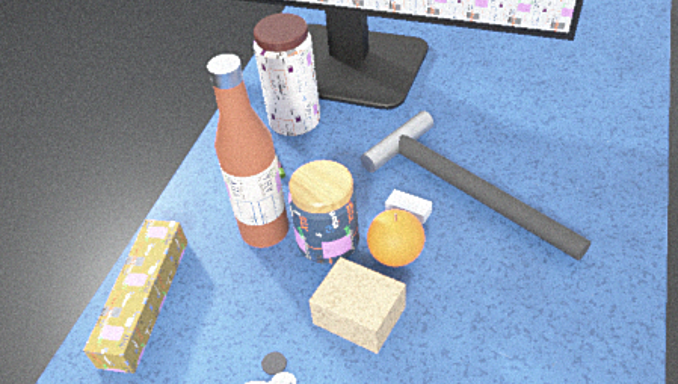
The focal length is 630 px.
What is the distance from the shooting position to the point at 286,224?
73.4 cm

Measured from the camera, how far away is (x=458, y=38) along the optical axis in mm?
993

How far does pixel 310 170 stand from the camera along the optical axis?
0.67 meters

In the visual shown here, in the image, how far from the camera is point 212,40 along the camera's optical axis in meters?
2.76

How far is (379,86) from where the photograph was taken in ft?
2.98

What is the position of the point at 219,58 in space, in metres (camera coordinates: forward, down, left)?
(0.594, -0.123, 0.111)

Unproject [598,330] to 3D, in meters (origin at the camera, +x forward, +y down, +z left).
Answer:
(0.626, 0.138, -0.258)

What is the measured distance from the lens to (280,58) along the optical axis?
770mm

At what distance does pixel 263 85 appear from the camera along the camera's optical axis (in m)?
0.82

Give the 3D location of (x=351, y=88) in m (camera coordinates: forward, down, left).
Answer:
(0.911, -0.146, -0.016)

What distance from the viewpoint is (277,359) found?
0.62 metres

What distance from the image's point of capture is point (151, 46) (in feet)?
9.08
